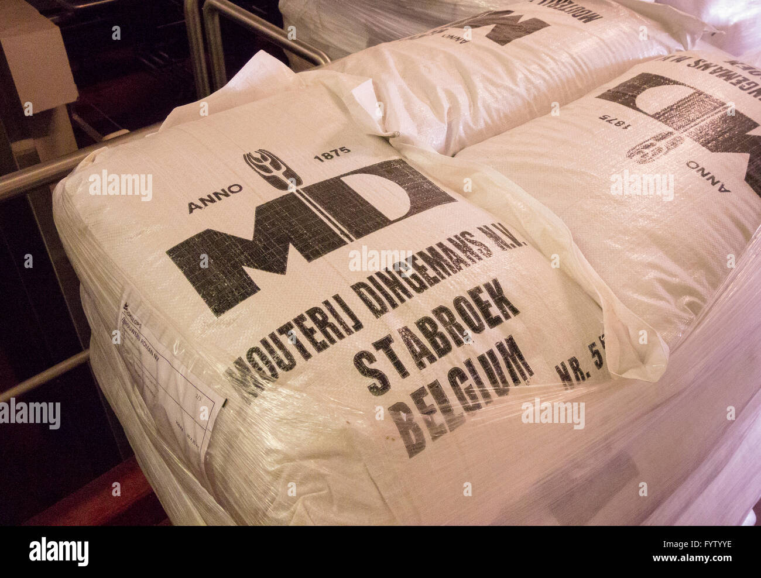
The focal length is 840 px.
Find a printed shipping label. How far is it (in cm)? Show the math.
Position in the image: (169, 388)
Opposite edges: (122, 301), (202, 471)
Apparent size = sqrt((202 - 122)^2 + (471 - 301)^2) = 188 px
Physical size ≈ 19.0 cm
Distance from the camera = focal length * physical size / apparent size = 840 * 19.0 / 188 = 84.9 cm
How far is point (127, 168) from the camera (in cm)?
92.7
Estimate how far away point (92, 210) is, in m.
0.916
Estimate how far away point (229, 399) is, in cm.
79.6
